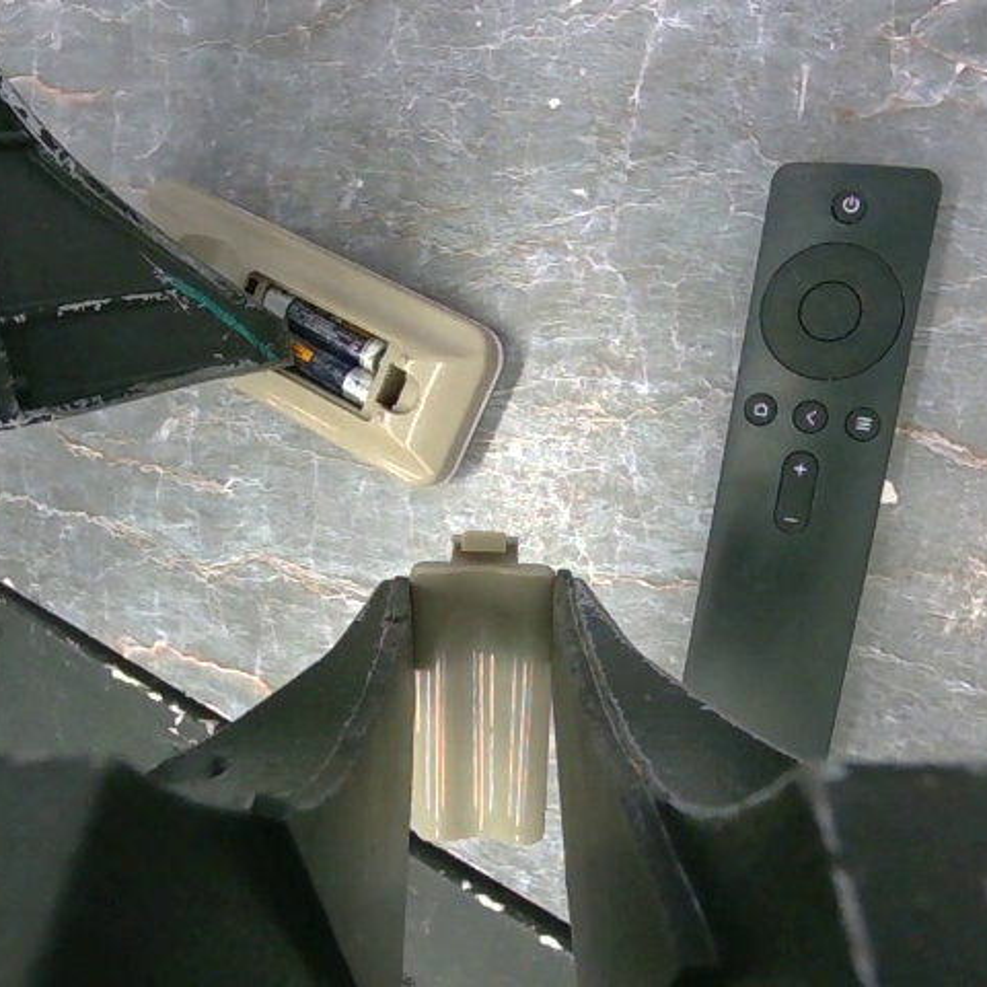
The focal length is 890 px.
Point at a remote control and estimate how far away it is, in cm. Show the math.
Pixel: (848, 235)
Opposite edges: (727, 437), (885, 469)
Span in the image = √((885 - 727)² + (469 - 437)²) = 161 px
True span ≈ 3.7 cm
Depth = focal length × true span / span in the image = 890 × 3.7 / 161 = 20.5 cm
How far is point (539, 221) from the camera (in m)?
0.249
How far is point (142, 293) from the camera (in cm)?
22.1
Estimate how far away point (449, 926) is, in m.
0.274
